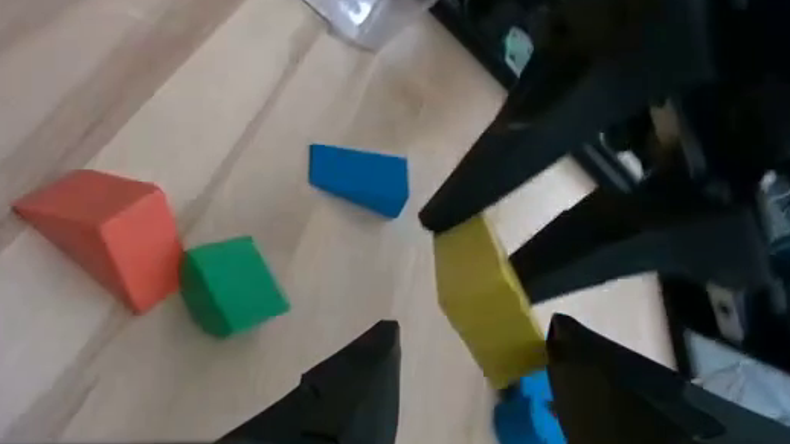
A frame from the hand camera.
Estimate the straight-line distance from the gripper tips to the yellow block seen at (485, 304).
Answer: 0.009 metres
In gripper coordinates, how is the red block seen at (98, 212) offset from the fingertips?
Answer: left 0.128 metres, then up 0.007 metres, then forward 0.074 metres
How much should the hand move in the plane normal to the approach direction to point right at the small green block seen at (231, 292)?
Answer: left 0.090 metres, then down 0.030 metres
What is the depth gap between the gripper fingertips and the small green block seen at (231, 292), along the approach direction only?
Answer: 0.085 metres
